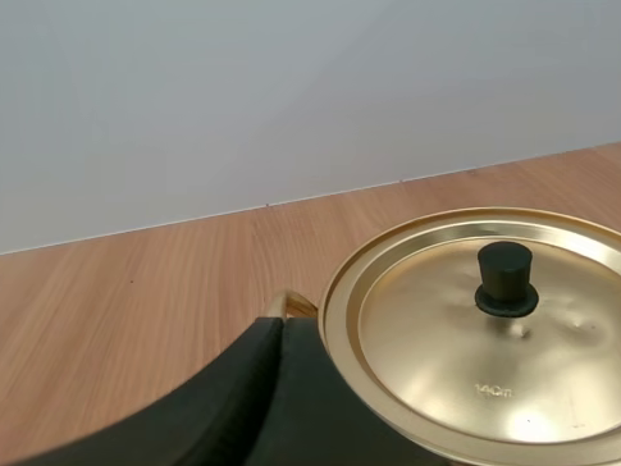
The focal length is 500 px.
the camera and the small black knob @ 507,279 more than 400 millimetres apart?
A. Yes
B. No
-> B.
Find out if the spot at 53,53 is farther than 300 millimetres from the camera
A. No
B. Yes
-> B.
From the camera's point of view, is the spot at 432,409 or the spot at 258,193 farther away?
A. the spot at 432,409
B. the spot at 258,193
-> B.
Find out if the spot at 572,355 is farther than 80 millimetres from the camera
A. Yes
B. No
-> A.
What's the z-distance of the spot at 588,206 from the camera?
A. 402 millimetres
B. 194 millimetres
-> A.
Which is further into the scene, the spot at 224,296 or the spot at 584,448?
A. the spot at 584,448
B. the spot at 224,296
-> B.
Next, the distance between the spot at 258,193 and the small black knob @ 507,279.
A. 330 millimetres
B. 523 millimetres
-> A.
